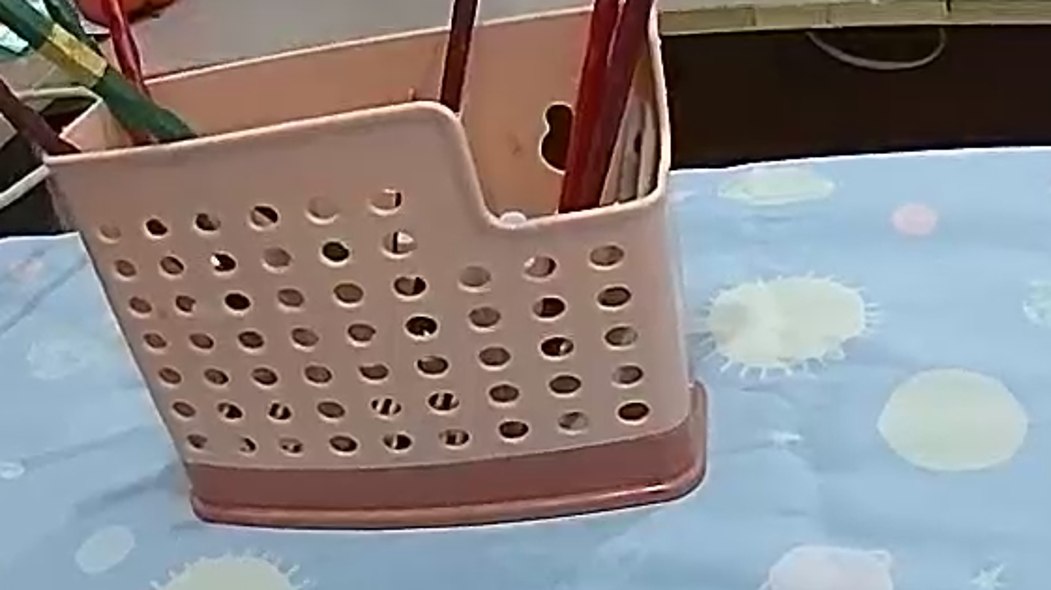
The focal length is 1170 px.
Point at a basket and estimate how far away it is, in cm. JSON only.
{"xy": [347, 345], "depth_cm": 34.4}
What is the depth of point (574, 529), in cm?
36.9
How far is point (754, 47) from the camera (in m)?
0.75
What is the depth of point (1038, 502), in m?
0.34
